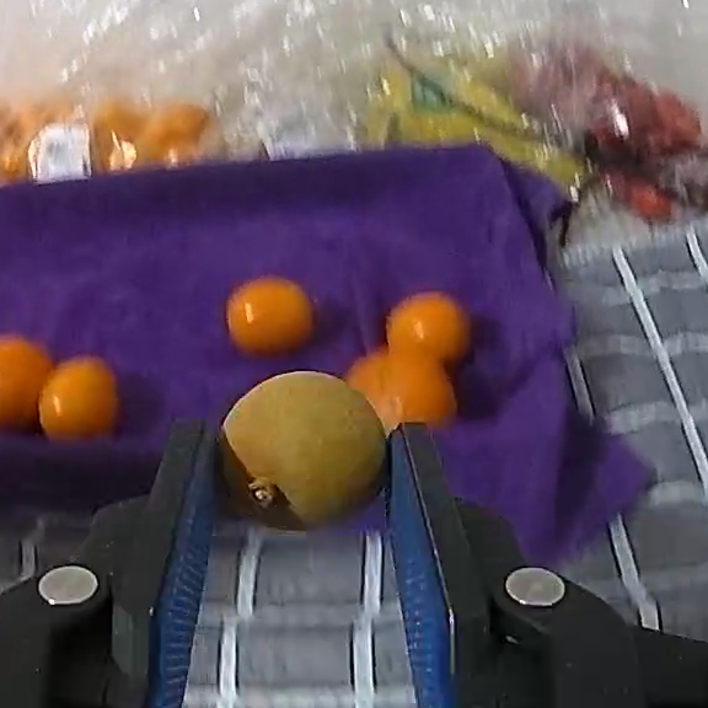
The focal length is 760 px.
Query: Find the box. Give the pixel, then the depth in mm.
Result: box not visible
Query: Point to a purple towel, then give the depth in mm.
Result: (165,252), 407 millimeters
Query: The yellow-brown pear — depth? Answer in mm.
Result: 111 millimeters
